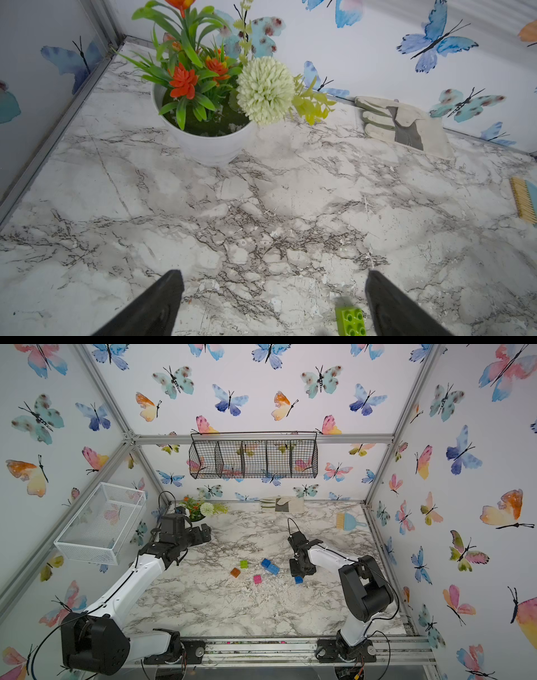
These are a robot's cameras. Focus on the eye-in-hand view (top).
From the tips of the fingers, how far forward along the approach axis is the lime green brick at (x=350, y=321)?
About 8.1 centimetres, forward only.
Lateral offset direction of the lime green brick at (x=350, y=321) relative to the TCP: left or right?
Right, as far as I can tell.
